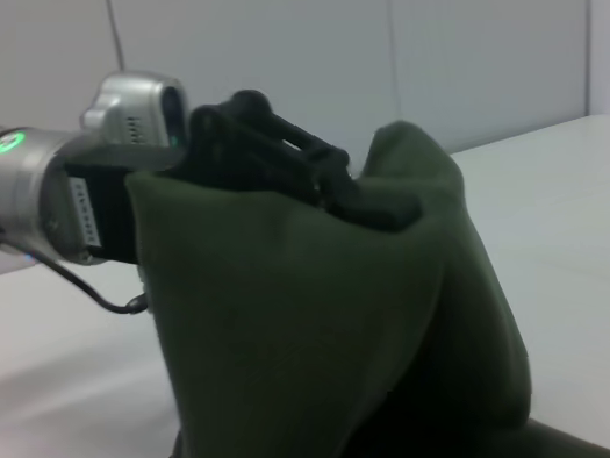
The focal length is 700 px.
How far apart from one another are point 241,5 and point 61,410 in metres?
0.555

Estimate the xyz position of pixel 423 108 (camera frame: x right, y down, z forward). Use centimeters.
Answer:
(17.6, -17.9, 104.1)

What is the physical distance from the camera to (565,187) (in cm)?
82.1

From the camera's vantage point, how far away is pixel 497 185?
87.4 cm

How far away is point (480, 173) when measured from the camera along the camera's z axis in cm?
93.7

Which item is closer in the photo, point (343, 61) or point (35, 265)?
point (35, 265)

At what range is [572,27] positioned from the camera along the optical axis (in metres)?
1.159

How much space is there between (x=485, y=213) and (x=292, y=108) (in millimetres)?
301

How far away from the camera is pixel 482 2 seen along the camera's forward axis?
105.2cm

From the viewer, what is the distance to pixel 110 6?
30.78 inches

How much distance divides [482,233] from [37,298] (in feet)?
1.442

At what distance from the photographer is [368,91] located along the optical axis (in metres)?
0.982

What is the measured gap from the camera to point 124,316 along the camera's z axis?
615mm

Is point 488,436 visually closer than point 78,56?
Yes

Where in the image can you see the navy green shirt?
(325, 355)

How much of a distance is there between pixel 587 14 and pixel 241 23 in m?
0.633

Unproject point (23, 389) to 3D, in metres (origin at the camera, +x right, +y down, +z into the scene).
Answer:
(-0.199, 0.114, 0.508)

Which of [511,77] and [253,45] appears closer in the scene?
[253,45]
